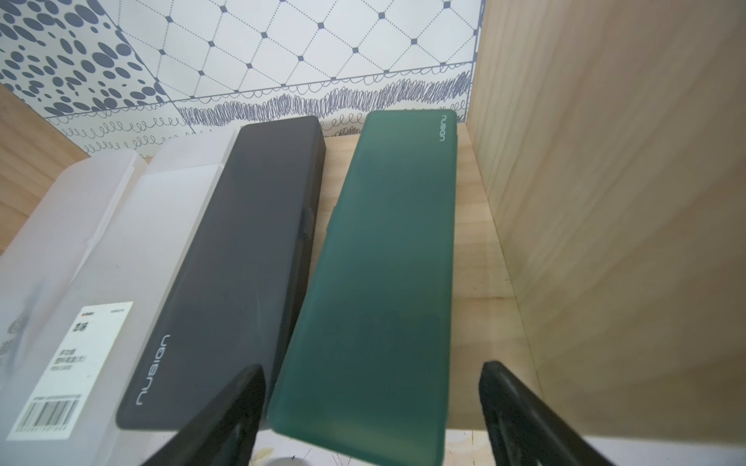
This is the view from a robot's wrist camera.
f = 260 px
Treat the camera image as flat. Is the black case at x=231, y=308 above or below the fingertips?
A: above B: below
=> A
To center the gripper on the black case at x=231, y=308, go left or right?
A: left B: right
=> A
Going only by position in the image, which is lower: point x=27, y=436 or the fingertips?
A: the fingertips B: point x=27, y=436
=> B
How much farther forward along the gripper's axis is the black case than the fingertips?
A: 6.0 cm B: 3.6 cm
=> B
